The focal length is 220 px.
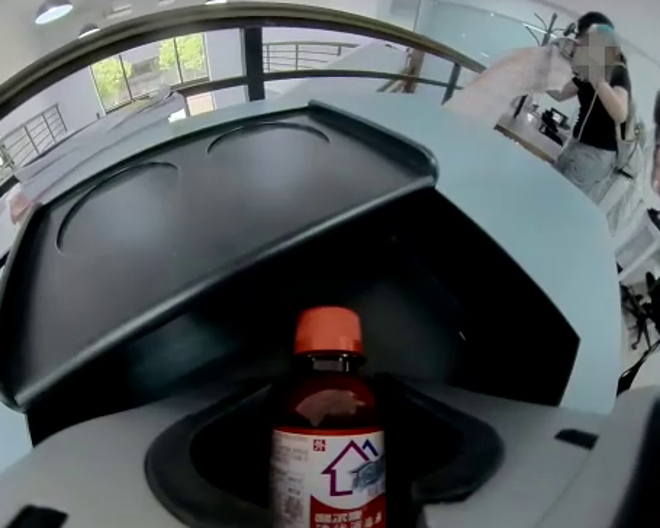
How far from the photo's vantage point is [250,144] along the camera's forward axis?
0.133m

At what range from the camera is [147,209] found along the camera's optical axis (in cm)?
9.0

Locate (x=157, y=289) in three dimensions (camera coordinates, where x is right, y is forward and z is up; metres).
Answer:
(-0.061, 0.065, -0.008)

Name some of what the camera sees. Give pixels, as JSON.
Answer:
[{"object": "red-and-white label", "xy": [328, 469]}]

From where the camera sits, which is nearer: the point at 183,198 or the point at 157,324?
the point at 157,324

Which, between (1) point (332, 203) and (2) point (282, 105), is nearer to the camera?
(1) point (332, 203)

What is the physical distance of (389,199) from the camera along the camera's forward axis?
10.5cm

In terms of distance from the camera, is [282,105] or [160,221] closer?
[160,221]

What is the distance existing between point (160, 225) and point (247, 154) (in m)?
0.069

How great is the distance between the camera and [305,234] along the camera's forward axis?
86mm

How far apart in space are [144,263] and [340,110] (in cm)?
17.3

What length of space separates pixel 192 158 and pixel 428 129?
18.49 inches

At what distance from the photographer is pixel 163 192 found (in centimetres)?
9.8

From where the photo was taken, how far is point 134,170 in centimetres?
11.2

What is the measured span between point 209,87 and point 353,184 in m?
0.744

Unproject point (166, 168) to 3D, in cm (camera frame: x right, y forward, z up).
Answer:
(-10.2, 11.2, 6.1)

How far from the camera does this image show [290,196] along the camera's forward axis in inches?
3.92

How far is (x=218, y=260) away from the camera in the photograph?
0.245 feet
